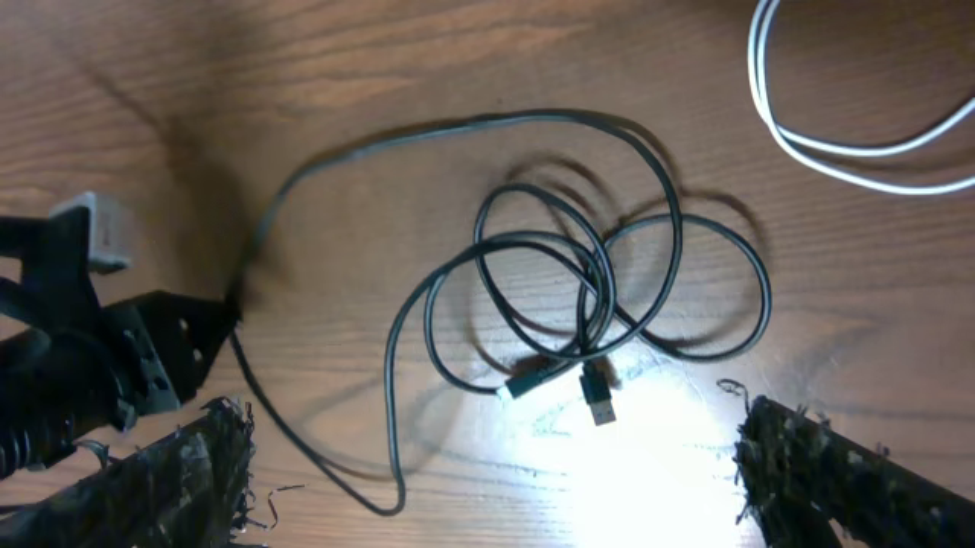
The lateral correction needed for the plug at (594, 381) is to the right.
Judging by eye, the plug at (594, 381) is 11.4in from the camera.
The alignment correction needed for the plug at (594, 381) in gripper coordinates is 2.5in right and 4.2in down.
